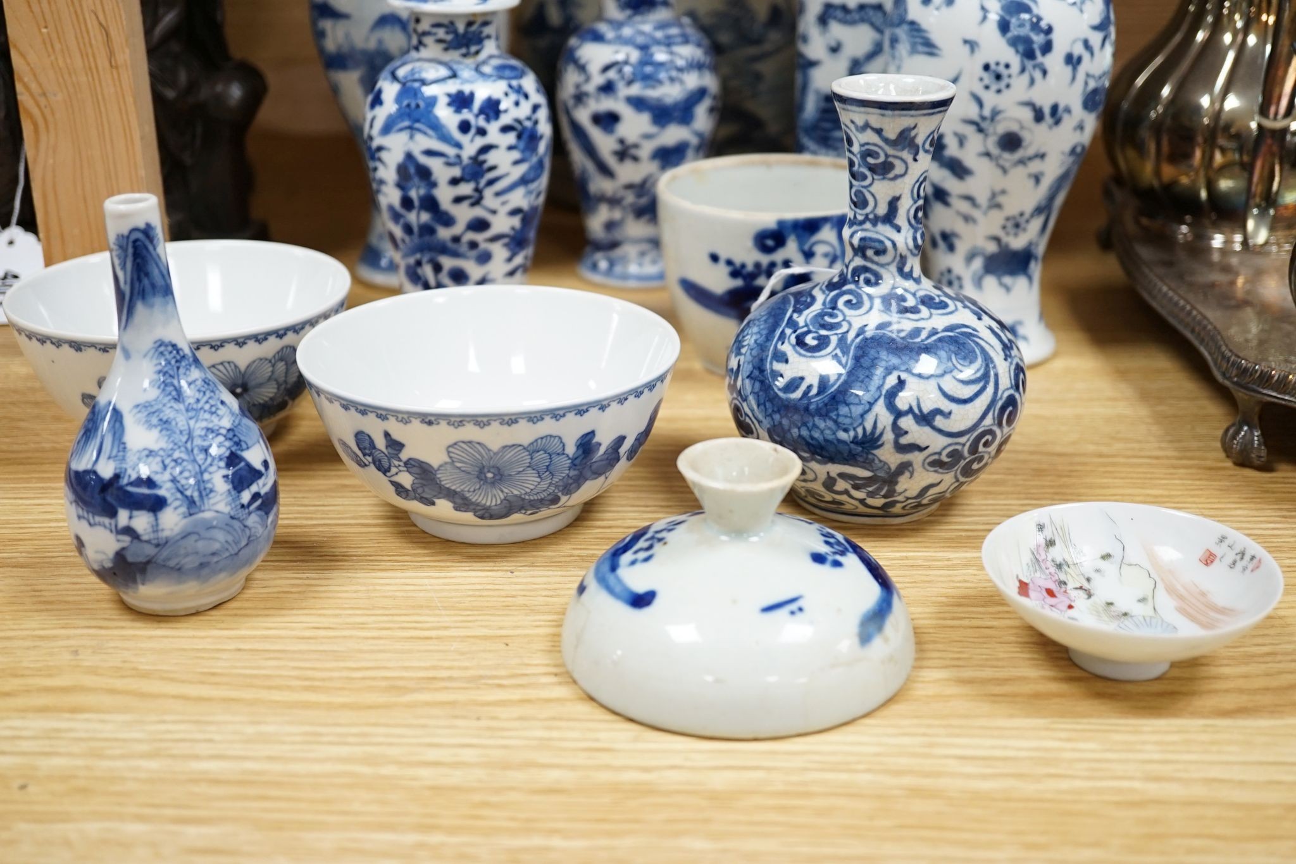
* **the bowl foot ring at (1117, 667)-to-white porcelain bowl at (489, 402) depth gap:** 127 millimeters
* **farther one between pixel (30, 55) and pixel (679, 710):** pixel (30, 55)
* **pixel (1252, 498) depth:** 706 millimeters
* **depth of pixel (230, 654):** 613 millimeters
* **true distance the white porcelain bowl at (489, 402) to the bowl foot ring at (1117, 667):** 243 millimeters
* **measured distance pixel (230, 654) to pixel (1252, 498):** 344 millimeters
